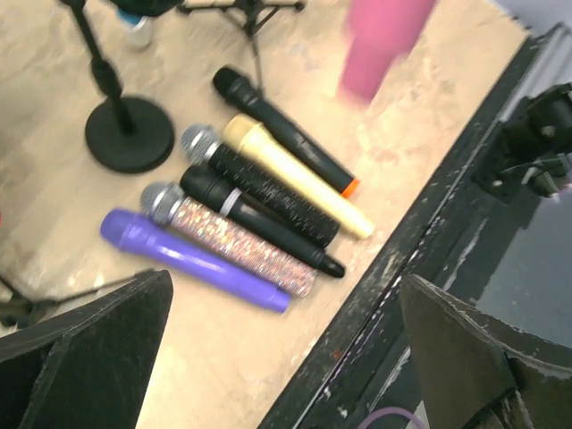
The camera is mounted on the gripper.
(1) how far is pixel x=487, y=257 from the round-based stand located at x=130, y=138 in real life
Solution: roughly 20.2 in
(2) Give me the range from the camera to pixel x=500, y=211.
Solution: roughly 22.2 in
(3) How far is the round-based stand located at x=130, y=138 from where the picture was taken?
Solution: roughly 19.6 in
(4) what is distance of pixel x=487, y=257 to the camera
Solution: roughly 21.3 in
